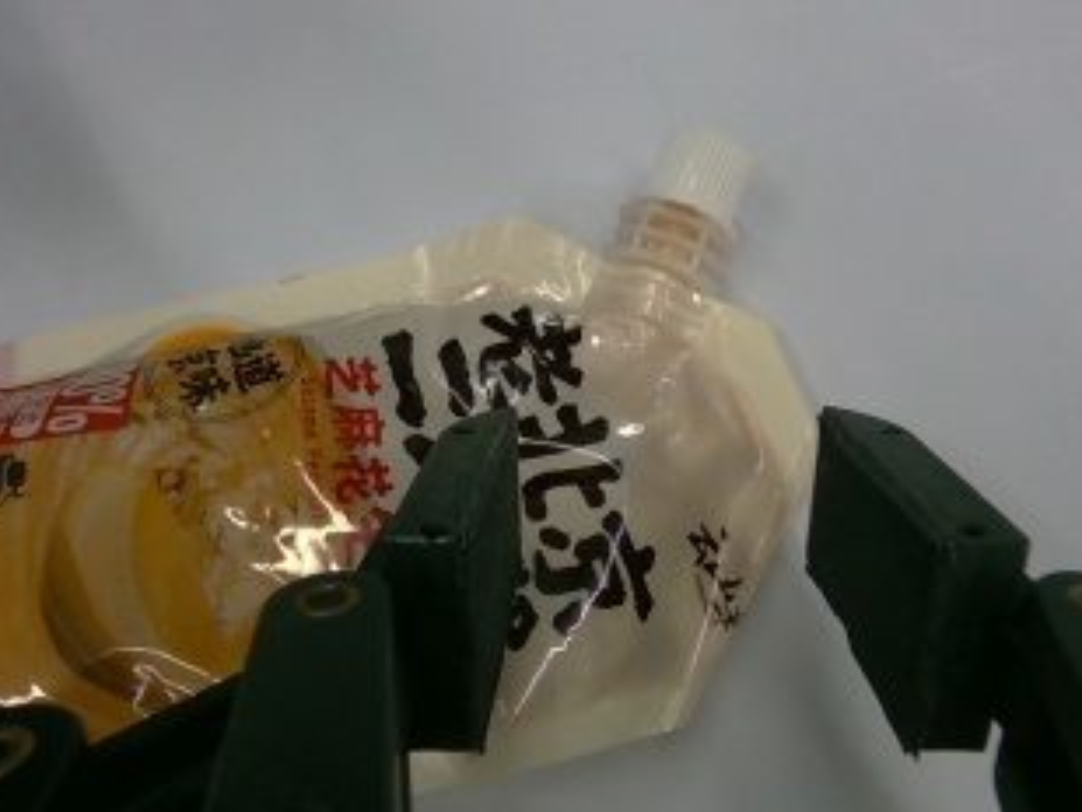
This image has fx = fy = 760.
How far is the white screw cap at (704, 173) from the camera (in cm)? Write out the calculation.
True size: about 1.5 cm
Edges: (664, 154), (740, 190)
Size in pixels = sqrt((740 - 664)^2 + (190 - 154)^2) = 84 px
Depth = focal length * true size / size in pixels = 760 * 1.5 / 84 = 13.6 cm
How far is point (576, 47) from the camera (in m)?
0.17
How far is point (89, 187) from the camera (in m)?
0.16
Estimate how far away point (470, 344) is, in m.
0.14
